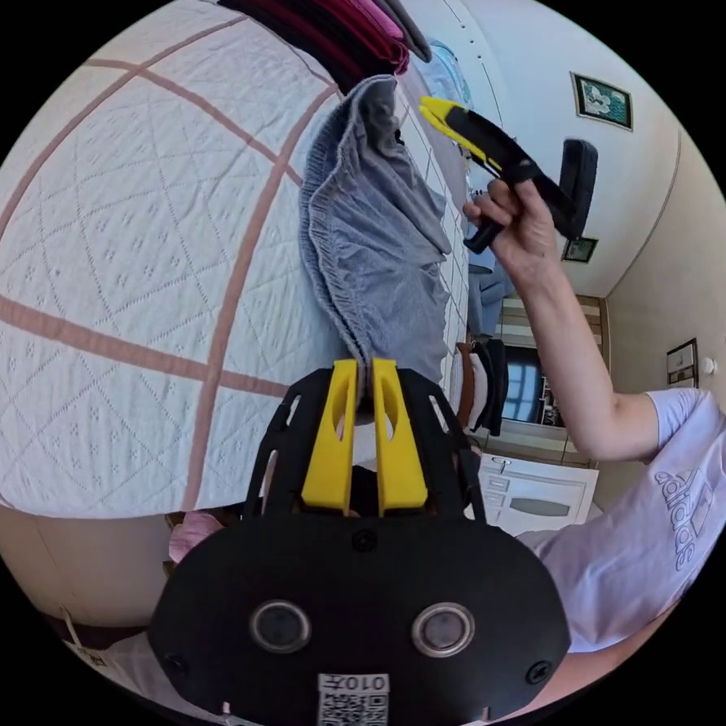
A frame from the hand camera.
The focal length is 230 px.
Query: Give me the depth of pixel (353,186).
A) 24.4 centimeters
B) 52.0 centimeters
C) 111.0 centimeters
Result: A
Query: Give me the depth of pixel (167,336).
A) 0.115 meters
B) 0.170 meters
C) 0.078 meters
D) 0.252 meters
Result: A
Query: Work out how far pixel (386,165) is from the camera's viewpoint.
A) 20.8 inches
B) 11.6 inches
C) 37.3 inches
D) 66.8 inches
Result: B
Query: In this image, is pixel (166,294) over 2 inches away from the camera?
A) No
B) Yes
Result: B
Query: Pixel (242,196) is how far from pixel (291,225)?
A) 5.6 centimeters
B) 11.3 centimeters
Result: A
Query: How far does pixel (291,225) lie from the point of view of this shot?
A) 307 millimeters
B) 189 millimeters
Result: B
